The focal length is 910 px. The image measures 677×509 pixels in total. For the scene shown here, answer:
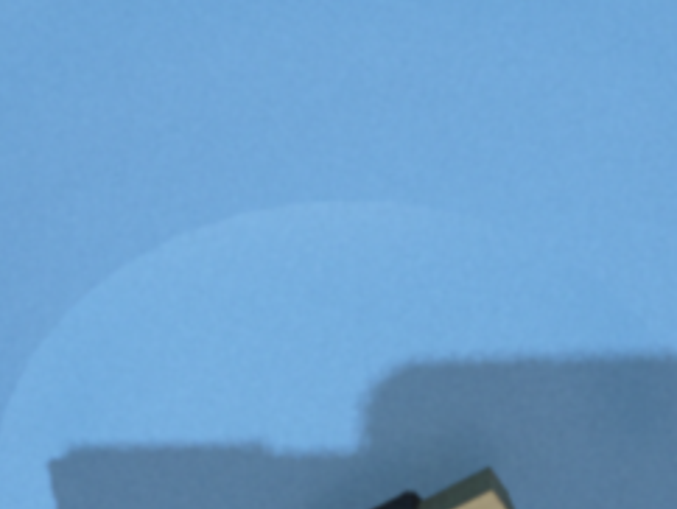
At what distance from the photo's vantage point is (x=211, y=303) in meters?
0.12

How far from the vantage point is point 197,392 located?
0.13 meters

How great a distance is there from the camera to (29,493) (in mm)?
136

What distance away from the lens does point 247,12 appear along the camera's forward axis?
0.317ft

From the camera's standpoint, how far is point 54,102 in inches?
4.03

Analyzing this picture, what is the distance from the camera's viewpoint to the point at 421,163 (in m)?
0.11

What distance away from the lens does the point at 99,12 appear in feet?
0.31

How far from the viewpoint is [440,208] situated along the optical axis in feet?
0.39
